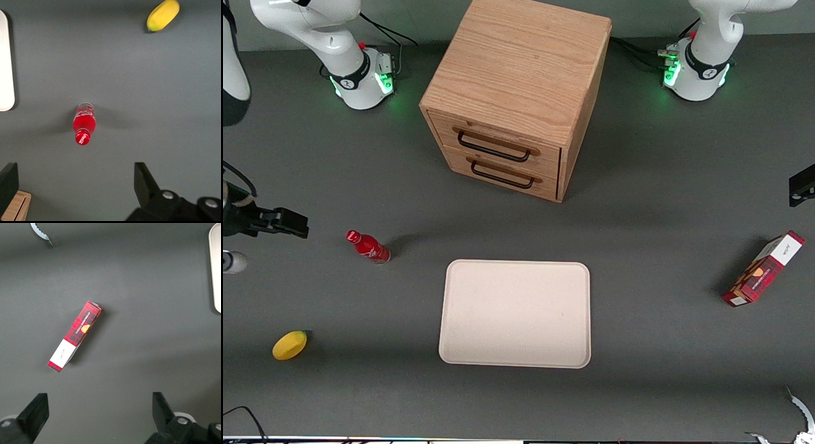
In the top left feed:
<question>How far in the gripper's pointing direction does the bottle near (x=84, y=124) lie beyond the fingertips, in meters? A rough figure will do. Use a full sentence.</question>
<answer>Counting only the direction the gripper points, the bottle near (x=84, y=124) is ahead of the jaw tips by 0.25 meters.</answer>
